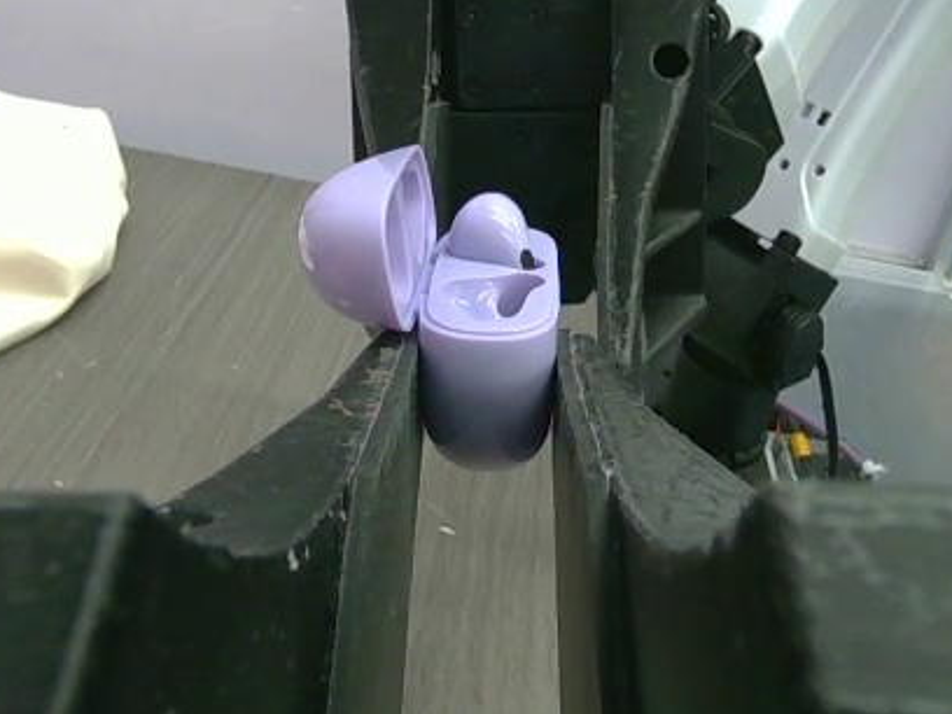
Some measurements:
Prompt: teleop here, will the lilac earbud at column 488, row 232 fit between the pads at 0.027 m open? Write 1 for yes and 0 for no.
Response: 1

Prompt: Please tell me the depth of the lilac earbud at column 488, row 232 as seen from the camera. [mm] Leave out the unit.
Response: 146

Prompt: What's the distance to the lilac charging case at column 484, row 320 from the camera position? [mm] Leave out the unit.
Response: 128

